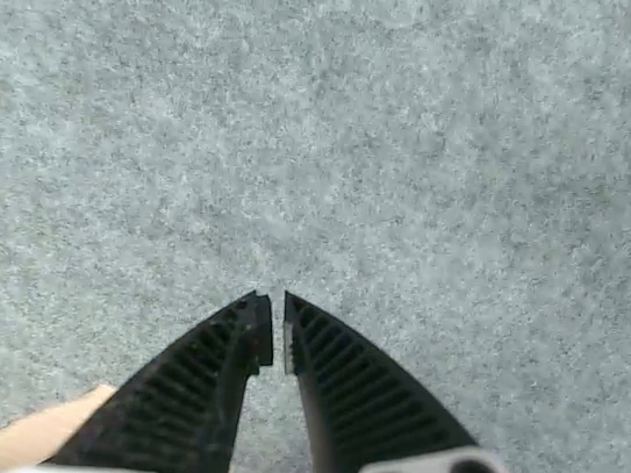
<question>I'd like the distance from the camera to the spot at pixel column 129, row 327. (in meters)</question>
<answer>0.262</answer>
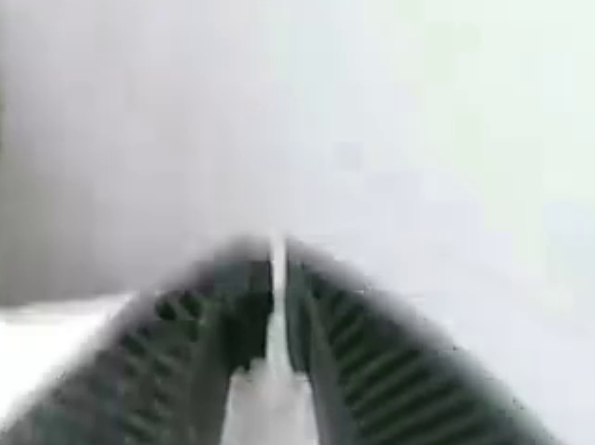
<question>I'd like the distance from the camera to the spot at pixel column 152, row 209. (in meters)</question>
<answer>0.800</answer>
